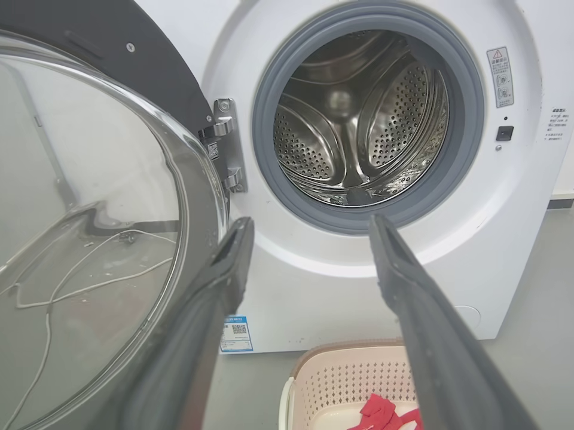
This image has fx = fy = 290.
Question: Estimate depth: the spot at column 539, row 362. I need it in cm. Answer in JSON.
Answer: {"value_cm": 57.9}

Question: Which is the closer of the two, the spot at column 528, row 380 or the spot at column 552, row 156? Answer in JSON.
Answer: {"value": "spot at column 552, row 156"}

Question: Range to the spot at column 426, row 30, in cm? Answer in JSON.
Answer: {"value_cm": 35.1}

